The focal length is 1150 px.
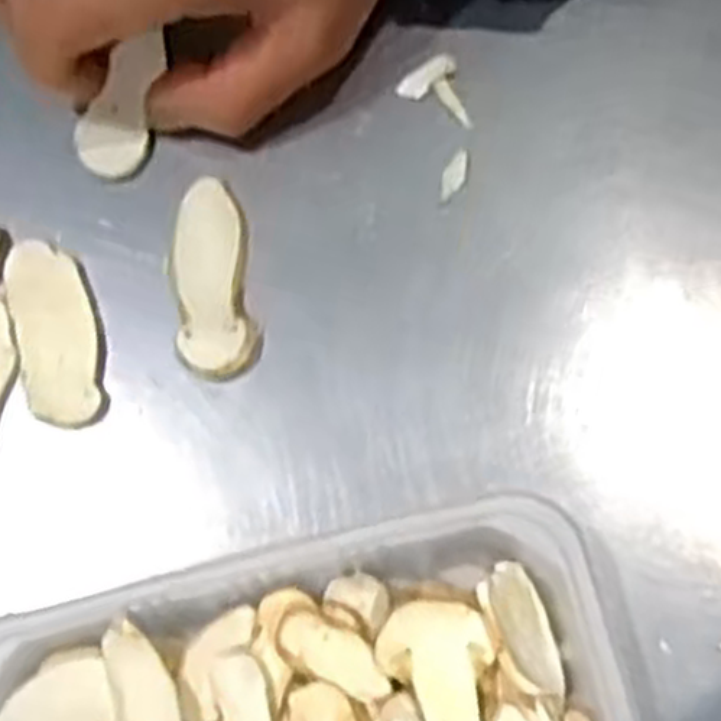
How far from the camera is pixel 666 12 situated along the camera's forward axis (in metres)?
0.342

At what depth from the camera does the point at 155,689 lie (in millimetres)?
280

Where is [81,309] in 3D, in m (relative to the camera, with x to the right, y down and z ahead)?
(-0.077, -0.014, 0.323)

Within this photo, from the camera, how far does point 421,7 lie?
13.70 inches

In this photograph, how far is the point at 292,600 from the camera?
285 mm

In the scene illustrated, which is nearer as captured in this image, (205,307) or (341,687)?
(341,687)

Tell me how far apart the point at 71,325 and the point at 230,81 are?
80 millimetres

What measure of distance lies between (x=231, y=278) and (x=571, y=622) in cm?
13.1

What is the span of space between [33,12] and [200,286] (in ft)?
0.268

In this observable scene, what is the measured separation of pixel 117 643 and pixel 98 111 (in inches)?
6.14

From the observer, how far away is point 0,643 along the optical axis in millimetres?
282

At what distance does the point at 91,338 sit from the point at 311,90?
0.092 meters

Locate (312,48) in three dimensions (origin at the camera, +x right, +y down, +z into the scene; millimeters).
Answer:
(-13, -83, 313)

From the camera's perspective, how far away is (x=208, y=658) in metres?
0.283

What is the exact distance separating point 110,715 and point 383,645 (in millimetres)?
70

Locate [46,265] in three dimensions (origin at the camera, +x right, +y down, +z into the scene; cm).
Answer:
(-8.8, -2.6, 32.7)

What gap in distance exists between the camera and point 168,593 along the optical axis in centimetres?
28.5

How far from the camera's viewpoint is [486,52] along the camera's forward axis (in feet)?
1.135

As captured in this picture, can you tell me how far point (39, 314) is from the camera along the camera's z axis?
324 mm

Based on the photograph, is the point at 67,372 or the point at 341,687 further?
the point at 67,372
